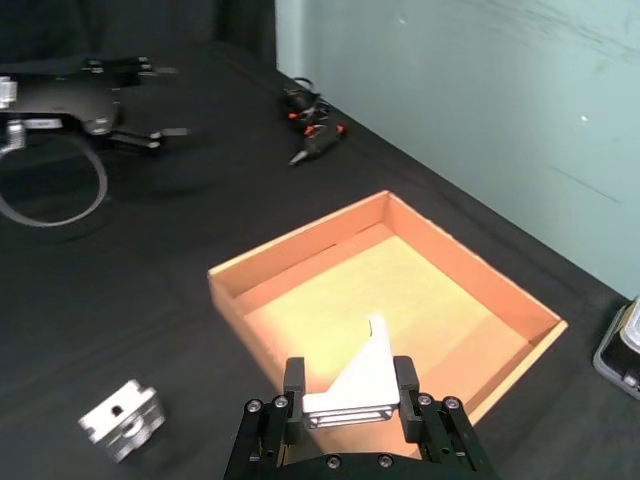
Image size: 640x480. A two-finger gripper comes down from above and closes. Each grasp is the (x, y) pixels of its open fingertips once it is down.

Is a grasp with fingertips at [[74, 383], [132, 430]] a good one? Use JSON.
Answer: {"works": false, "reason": "finger_hits_object"}

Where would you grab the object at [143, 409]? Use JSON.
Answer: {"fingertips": [[107, 409], [171, 458]]}

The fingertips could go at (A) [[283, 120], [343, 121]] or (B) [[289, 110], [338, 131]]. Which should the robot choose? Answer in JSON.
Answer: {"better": "A", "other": "finger_hits_object"}

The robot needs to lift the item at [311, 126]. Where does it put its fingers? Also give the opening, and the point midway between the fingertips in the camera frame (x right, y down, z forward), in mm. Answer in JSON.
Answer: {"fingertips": [[282, 122], [343, 122]], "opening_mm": 86, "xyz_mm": [-8, -164, 544]}

